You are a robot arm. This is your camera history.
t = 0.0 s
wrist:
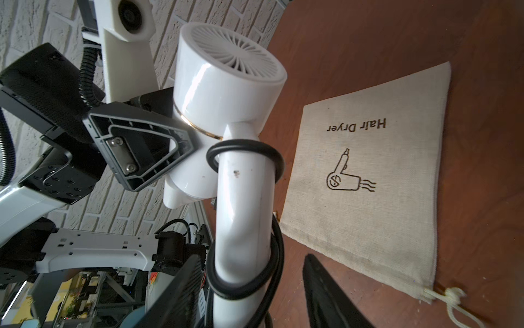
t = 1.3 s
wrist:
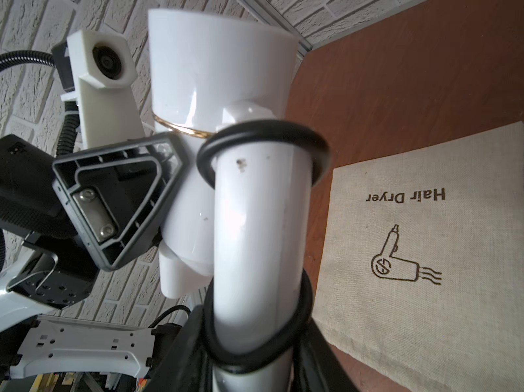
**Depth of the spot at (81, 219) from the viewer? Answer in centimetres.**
13.4 cm

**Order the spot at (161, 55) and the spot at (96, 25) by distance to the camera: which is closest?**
the spot at (161, 55)

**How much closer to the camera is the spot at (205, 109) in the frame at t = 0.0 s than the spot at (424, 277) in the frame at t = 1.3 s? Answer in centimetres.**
12.5 cm

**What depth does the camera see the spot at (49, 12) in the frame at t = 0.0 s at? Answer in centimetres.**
45.5 cm

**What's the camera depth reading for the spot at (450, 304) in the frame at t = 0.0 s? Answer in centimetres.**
16.5 cm

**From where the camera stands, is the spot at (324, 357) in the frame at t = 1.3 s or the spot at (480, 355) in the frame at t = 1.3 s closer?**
the spot at (324, 357) in the frame at t = 1.3 s

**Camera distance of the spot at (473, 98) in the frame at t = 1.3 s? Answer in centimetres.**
25.6 cm

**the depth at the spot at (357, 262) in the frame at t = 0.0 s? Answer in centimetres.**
23.2 cm

